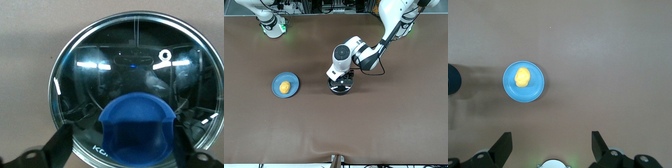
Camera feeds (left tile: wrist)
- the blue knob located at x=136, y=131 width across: 5 cm
